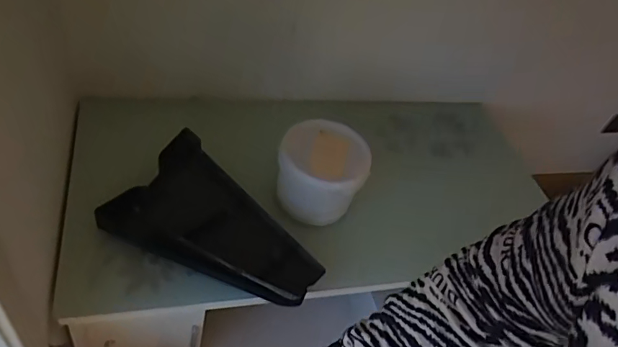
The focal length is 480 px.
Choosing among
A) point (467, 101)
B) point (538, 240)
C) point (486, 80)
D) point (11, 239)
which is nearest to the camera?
point (538, 240)

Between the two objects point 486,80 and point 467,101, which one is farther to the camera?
point 467,101

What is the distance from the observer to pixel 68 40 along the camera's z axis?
1093 mm

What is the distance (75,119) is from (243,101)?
1.421 ft

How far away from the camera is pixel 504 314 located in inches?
14.08

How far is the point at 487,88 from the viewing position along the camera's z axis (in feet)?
4.58

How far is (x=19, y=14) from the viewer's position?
1044 mm

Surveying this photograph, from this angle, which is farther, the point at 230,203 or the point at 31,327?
the point at 230,203

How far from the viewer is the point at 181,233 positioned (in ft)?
2.93

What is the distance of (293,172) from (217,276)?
0.857 feet

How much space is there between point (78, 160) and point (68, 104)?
0.14 metres

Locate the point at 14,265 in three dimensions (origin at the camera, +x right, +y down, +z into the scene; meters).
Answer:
(-0.398, 0.124, 0.644)

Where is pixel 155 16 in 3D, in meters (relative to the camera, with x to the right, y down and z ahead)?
(-0.326, -0.332, 1.009)

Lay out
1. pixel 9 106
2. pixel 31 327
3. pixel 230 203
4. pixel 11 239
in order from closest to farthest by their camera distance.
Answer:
pixel 11 239 → pixel 31 327 → pixel 230 203 → pixel 9 106

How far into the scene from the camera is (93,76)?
3.853 feet

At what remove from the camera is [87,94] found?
1198 millimetres

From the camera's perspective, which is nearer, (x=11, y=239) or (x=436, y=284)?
(x=436, y=284)

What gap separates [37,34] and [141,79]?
0.782ft

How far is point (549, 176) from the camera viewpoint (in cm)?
187.1

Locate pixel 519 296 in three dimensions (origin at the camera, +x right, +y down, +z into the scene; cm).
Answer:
(14.6, 8.5, 33.0)

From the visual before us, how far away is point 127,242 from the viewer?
0.95 m

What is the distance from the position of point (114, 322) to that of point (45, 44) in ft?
2.14

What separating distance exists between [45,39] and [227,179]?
1.772ft
